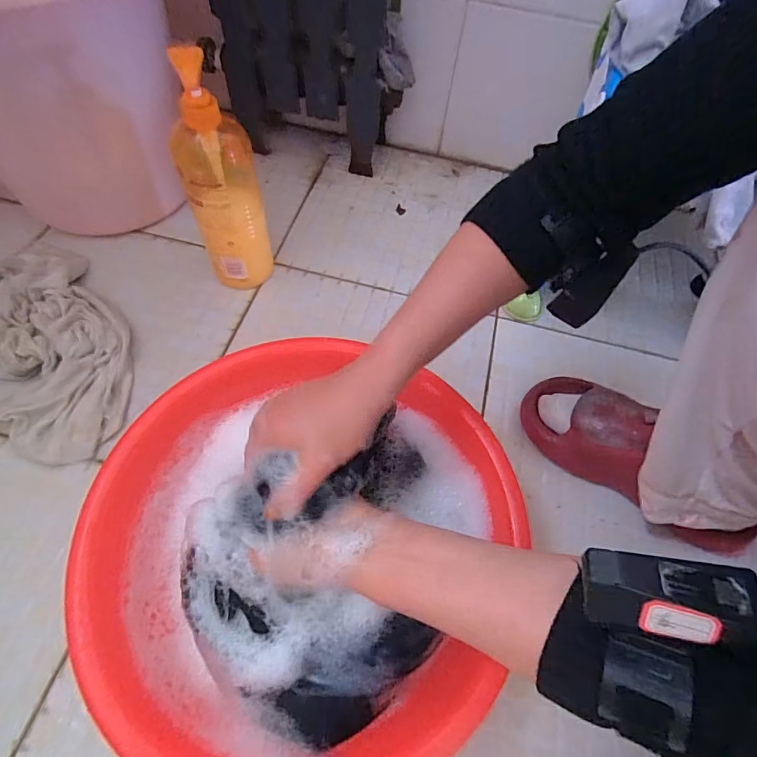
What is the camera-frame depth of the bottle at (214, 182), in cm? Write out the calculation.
Edges: (172, 45), (260, 285)
Actual size parallel to the image plane ≈ 28.9 cm
Size in pixels = √((260 - 172)² + (285 - 45)²) = 256 px
Focal length ≈ 440 px
Distance = focal length × actual size / size in pixels = 440 × 28.9 / 256 = 49.7 cm
